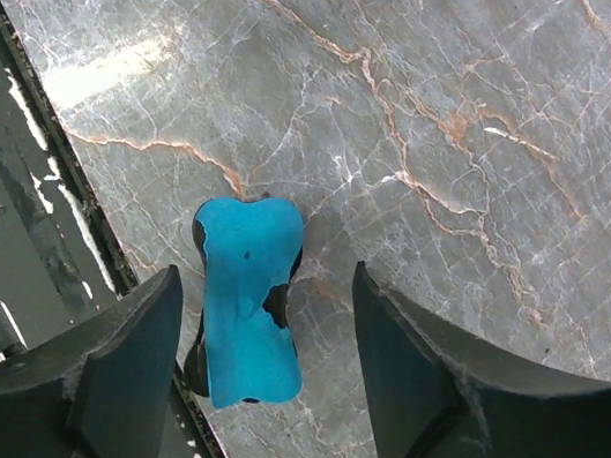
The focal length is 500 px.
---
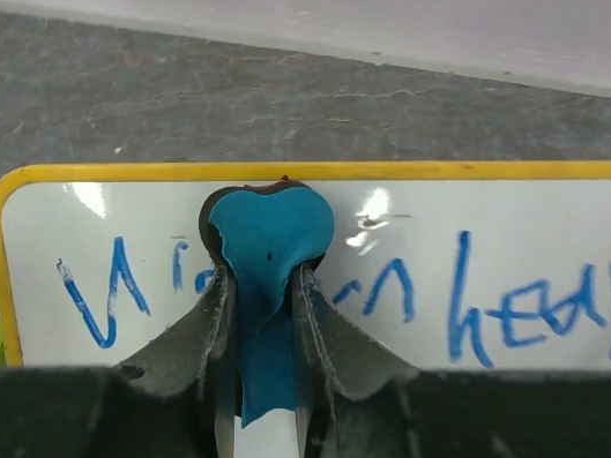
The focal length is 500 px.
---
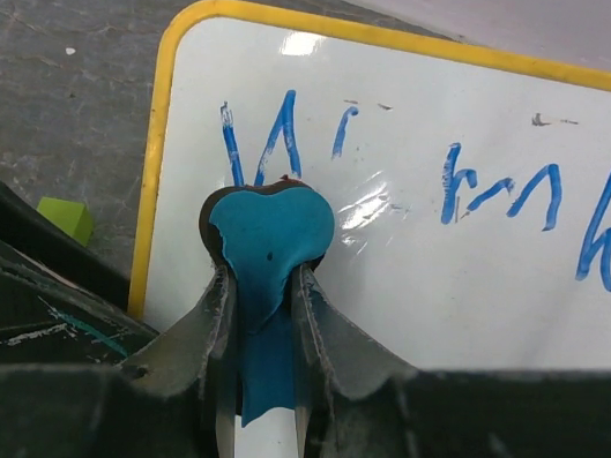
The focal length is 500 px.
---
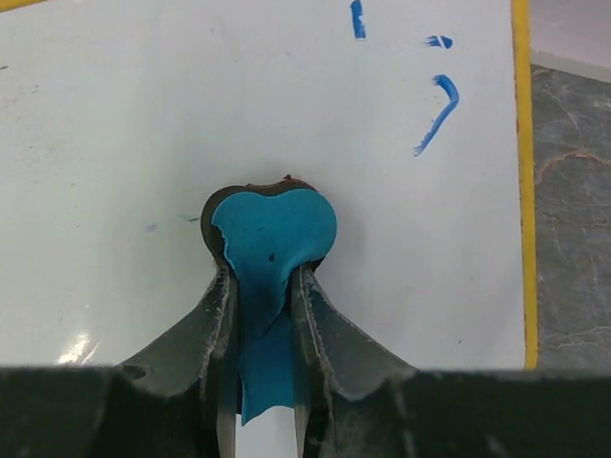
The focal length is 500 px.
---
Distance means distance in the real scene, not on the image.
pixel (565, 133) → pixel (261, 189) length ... 25.2 cm
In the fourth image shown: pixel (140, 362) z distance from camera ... 8.0 cm
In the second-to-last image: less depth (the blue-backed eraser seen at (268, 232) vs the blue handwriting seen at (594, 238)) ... the blue-backed eraser
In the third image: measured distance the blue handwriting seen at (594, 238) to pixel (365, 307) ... 8.4 cm
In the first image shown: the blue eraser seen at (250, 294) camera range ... 16.5 cm
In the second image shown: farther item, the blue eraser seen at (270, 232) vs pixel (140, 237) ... pixel (140, 237)
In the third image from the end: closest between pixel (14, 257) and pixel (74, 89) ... pixel (14, 257)
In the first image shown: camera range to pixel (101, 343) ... 8.7 cm
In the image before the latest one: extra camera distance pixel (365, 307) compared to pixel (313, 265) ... 2.8 cm
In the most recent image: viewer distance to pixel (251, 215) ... 13.5 cm
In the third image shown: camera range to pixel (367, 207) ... 17.1 cm
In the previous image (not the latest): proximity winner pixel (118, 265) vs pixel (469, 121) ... pixel (469, 121)
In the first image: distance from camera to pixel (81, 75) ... 16.9 cm
